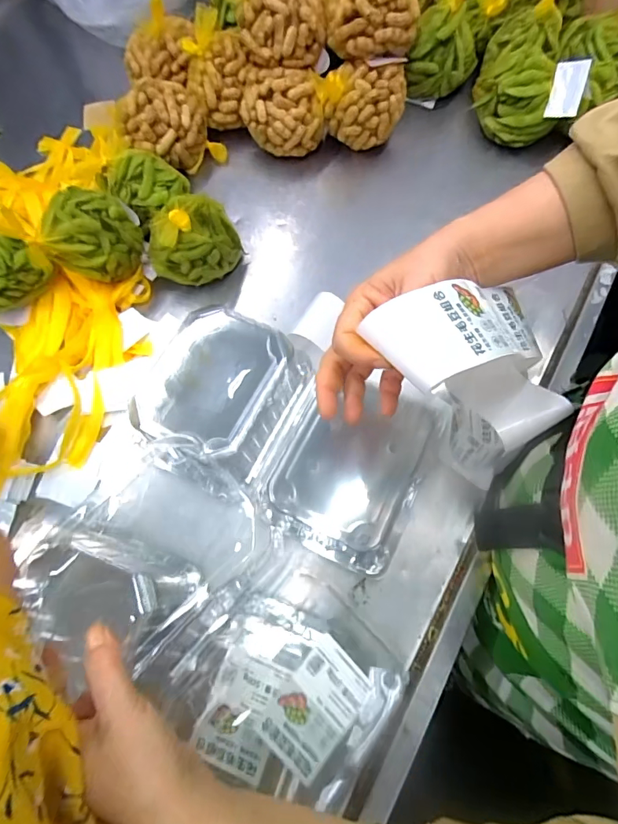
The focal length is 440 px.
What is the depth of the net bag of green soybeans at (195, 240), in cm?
53.3
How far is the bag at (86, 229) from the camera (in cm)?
51.9
